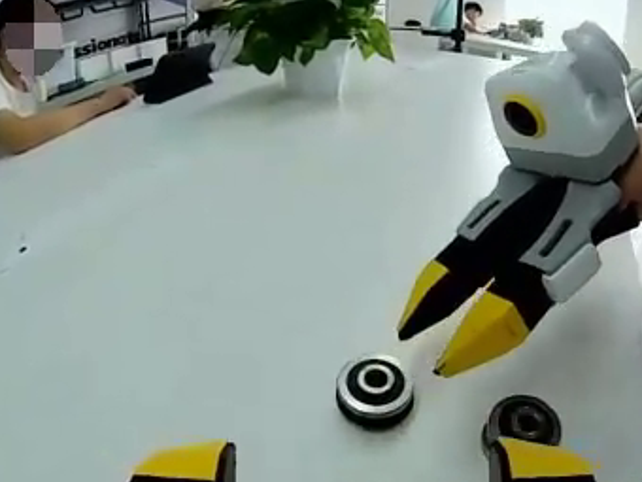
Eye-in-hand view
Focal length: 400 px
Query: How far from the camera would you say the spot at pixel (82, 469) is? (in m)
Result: 0.174
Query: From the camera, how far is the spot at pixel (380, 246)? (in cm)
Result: 34.3
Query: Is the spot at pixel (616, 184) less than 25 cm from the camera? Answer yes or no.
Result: Yes
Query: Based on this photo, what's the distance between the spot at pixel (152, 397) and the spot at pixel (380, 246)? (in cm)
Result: 22.0
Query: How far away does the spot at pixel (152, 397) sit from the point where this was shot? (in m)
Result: 0.219
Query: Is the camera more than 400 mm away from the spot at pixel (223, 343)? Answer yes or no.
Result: No
